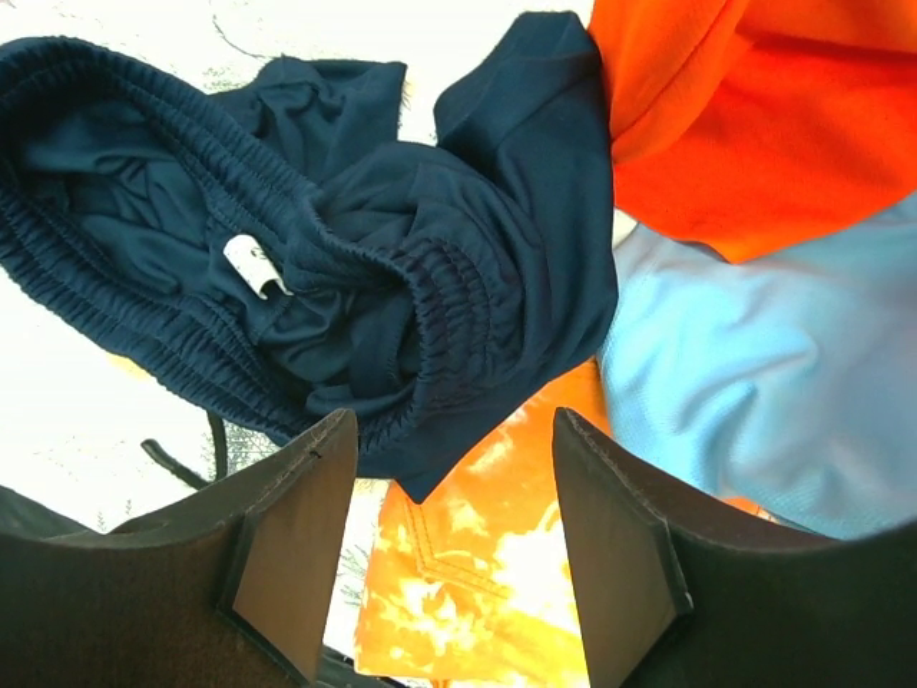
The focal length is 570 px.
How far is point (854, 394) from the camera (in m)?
0.202
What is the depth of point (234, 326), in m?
0.266
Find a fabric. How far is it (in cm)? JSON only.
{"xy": [447, 271], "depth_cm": 20.1}
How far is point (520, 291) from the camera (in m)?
0.226
